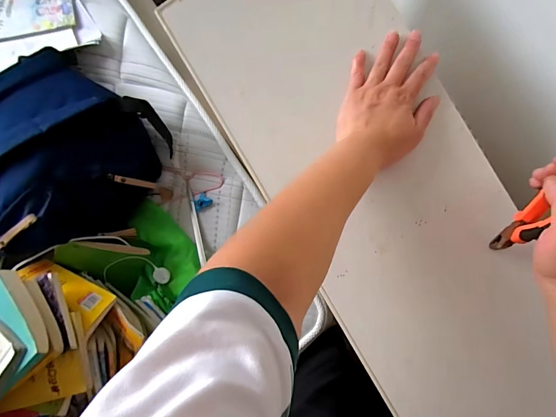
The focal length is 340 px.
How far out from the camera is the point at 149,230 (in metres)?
0.796

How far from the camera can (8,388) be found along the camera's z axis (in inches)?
22.52

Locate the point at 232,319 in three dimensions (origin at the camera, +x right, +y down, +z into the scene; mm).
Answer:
(-24, 59, 180)

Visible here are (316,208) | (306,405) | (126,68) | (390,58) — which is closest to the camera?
(316,208)

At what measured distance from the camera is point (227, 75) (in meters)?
0.459

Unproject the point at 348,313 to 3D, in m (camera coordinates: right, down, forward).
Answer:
(0.092, 0.134, 0.422)

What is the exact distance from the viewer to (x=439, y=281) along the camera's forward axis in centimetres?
41.0

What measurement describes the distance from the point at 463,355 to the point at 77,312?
65.2 cm

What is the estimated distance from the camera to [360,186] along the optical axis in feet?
1.134

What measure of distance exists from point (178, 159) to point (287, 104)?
430mm

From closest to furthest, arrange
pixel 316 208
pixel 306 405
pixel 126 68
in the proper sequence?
pixel 316 208
pixel 306 405
pixel 126 68

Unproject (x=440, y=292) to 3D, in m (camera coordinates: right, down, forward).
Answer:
(0.207, 0.107, 0.411)

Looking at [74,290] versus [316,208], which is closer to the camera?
[316,208]

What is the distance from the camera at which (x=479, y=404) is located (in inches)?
16.02

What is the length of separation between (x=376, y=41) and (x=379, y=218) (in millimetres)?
220

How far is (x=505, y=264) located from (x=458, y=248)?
2.30 inches

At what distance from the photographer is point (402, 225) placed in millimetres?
410

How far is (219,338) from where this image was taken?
0.564 feet

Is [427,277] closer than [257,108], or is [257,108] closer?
[427,277]

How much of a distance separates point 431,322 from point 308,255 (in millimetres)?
255

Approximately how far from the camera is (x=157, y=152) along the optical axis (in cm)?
81.8

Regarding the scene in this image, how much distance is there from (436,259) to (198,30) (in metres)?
0.422

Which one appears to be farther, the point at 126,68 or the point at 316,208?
the point at 126,68
